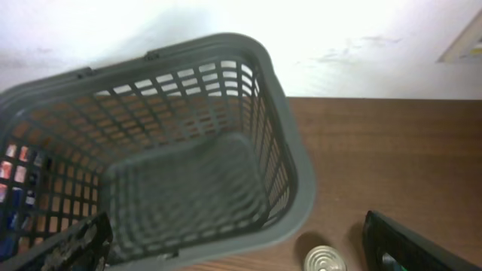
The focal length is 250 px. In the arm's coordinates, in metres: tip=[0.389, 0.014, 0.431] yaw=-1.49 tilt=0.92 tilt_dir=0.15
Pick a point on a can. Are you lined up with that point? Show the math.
Can: at (324, 260)
Going straight down, the gripper lands at: (253, 248)
Offset right in the image ≈ 0.118 m
Offset up in the image ≈ -0.006 m
Image right, in the arm's axes = (cos(yaw), sin(yaw)) = (cos(-1.49), sin(-1.49)) = (0.081, -0.997)
Image up, in the arm's axes = (-sin(yaw), cos(yaw)) = (0.997, 0.081)
Move = offset right × image right + offset up × image up = 0.118 × (0.081, -0.997) + (-0.006) × (0.997, 0.081) = (0.004, -0.118) m
Goal = tip + move = (0.389, 0.014) + (0.004, -0.118) = (0.393, -0.104) m
Distance to move = √(0.004² + (-0.118)²) = 0.118 m
Lined up (within 0.02 m)? 0.118 ≥ 0.02, so no
